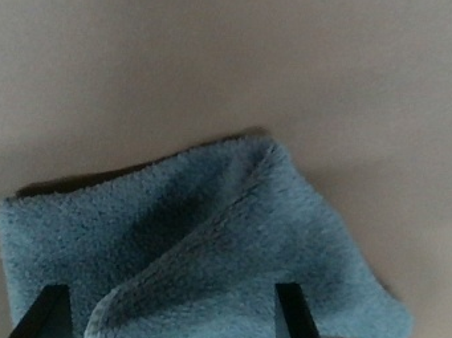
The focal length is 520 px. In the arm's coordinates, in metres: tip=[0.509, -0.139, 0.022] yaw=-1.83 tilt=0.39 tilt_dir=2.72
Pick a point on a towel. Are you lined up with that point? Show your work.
Towel: pixel (170, 252)
Where the gripper would land: (173, 302)
Error right in the picture ≈ -0.001 m
Error up in the picture ≈ 0.017 m
Picture right, in the arm's axes = (cos(yaw), sin(yaw)) = (cos(-1.83), sin(-1.83)) = (-0.256, -0.967)
Picture up, in the arm's axes = (-sin(yaw), cos(yaw)) = (0.967, -0.256)
Move = error right × picture right + error up × picture up = -0.001 × (-0.256, -0.967) + 0.017 × (0.967, -0.256) = (0.017, -0.003) m
Goal = tip + move = (0.509, -0.139) + (0.017, -0.003) = (0.526, -0.142) m
Distance to move = √(0.017² + (-0.003)²) = 0.017 m
Lined up (within 0.02 m)? 0.017 < 0.02, so yes
